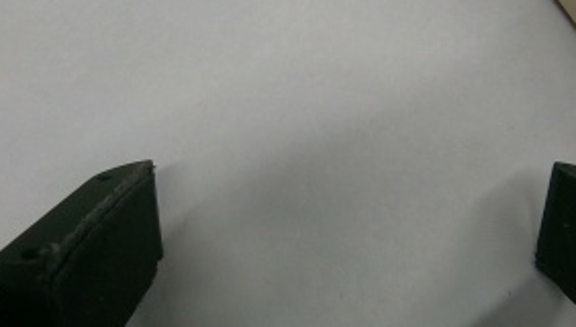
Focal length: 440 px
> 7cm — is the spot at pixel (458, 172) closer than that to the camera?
Nope
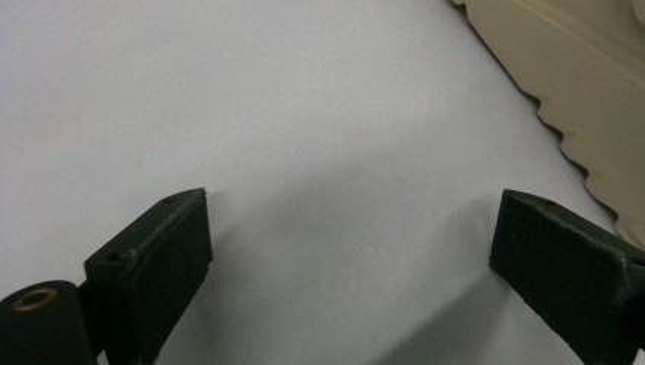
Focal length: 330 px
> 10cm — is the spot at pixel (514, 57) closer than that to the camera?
Nope
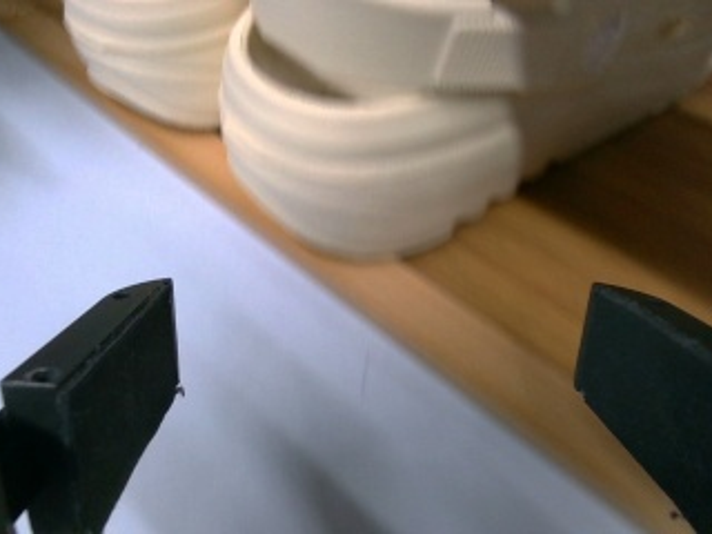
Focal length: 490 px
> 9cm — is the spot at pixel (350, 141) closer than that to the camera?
Nope
